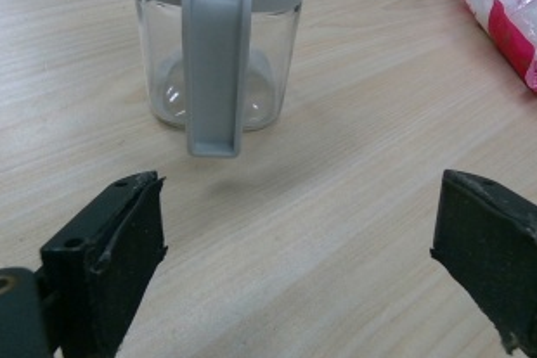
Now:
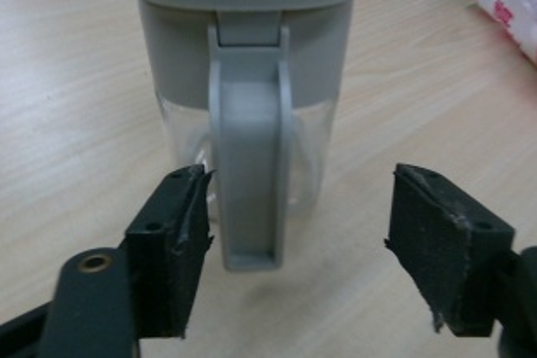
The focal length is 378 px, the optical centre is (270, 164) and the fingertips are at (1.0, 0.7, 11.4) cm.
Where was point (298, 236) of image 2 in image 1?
[258, 147]
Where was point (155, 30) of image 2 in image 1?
out of view
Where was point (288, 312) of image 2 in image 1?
[243, 203]
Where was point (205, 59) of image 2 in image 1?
out of view
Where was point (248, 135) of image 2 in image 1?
[214, 15]
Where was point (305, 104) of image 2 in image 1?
[267, 10]
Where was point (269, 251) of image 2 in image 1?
[229, 141]
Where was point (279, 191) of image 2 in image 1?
[239, 78]
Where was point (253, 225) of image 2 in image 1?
[216, 114]
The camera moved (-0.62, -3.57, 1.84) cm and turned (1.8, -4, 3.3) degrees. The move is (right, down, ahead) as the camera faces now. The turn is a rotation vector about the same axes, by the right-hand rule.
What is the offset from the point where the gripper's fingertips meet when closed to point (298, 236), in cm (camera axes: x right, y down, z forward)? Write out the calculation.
Same point in image 1: (258, 147)
Lens distortion: small
Without the rotation = (258, 147) rotated by (-1.8, 4, -3.3) degrees = (284, 159)
Disparity in y = 159 − 236 = -77 px
Pixels from centre = 159 − 164 = -5 px
Depth = (focal length × move down − pixels from centre × move ahead) / disparity = (378 × (-3.57) − (-5) × 1.84) / (-77) = (-1349.46 − (-9.2)) / (-77) = -1340.26 / (-77) = 17.4 cm
Right of the camera = (x − centre x) × depth / focal length = (298 − 270) × 17.4 / 378 = 1.3 cm
Down from the camera = (y − centre y) × depth / focal length = (236 − 164) × 17.4 / 378 = 3.3 cm
From the fingertips = (right, down, depth) − fingertips = (1.3, 3.3, 17.4) − (1.0, 0.7, 11.4) = (0.3, 2.6, 6.0) cm
Between the fingers? no
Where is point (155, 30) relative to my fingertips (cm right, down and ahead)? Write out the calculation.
Same point in image 1: out of view, so can't triangulate
Estimated depth ≈ 12.1 cm
Right of the camera = (x − centre x) × depth / focal length = (155 − 270) × 12.1 / 378 = -3.7 cm
Down from the camera = (y − centre y) × depth / focal length = (30 − 164) × 12.1 / 378 = -4.3 cm
From the fingertips = (right, down, depth) − fingertips = (-3.7, -4.3, 12.1) − (1.0, 0.7, 11.4) = (-4.7, -5.0, 0.7) cm
Between the fingers? no
